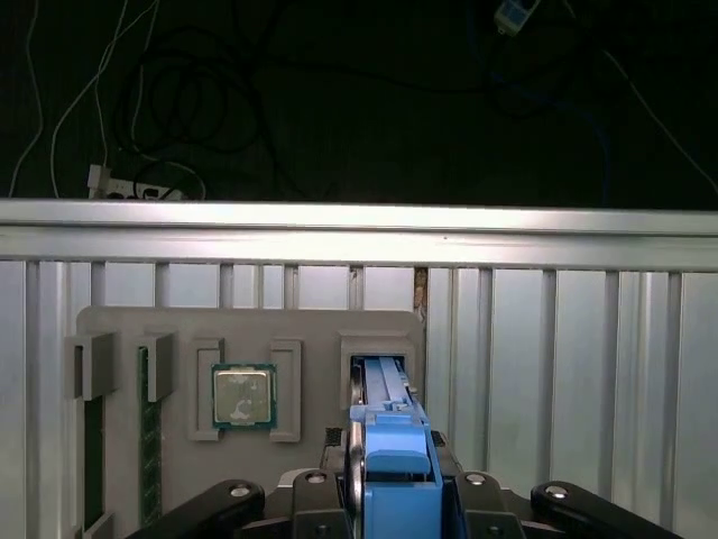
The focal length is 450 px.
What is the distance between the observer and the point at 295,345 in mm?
256

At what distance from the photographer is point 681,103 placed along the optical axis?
1109 mm

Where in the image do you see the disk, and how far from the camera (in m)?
[393,444], 0.125 m

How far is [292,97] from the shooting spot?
3.588 feet

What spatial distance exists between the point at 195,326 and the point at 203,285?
2.6cm

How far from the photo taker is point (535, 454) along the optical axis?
27.7 centimetres

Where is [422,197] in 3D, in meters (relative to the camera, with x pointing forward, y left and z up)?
(1.106, -0.157, 0.195)

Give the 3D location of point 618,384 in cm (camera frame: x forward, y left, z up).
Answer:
(27.7, -16.4, -6.9)

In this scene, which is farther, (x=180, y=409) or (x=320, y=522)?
(x=180, y=409)

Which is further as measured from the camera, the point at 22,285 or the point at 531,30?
the point at 531,30

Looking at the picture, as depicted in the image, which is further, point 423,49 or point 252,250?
point 423,49

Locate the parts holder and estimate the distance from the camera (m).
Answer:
(304,326), 0.264 m

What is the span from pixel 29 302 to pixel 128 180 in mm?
930

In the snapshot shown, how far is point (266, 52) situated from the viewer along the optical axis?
3.575 feet

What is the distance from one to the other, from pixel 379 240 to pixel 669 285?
0.605 feet

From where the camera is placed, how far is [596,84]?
110.3cm

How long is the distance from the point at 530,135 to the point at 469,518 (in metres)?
1.162

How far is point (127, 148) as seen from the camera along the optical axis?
1.098 meters

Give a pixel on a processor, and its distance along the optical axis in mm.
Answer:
(245,395), 252 mm

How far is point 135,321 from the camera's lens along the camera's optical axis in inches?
10.30
